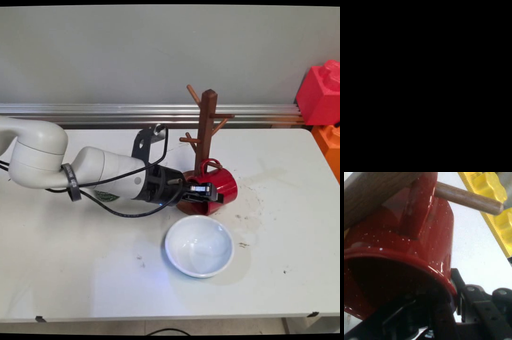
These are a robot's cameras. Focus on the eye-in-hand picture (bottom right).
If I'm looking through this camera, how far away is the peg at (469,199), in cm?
15.9 centimeters.
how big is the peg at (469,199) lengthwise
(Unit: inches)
1.8 inches.
